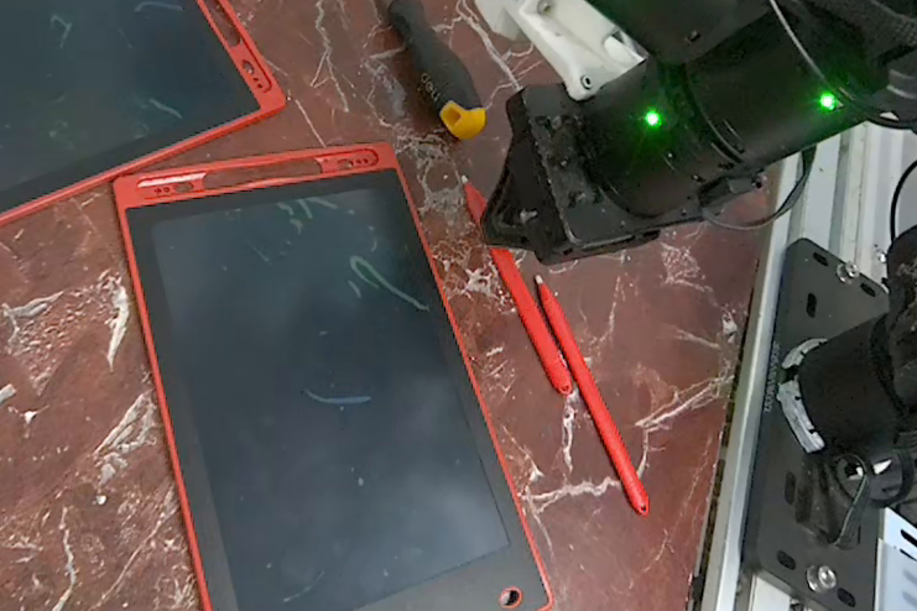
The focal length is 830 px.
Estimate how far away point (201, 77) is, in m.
0.421
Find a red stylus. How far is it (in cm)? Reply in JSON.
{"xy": [604, 422], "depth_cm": 41.3}
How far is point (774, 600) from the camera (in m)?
0.403
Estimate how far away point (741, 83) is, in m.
0.283
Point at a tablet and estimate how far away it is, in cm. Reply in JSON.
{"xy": [348, 499], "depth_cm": 35.3}
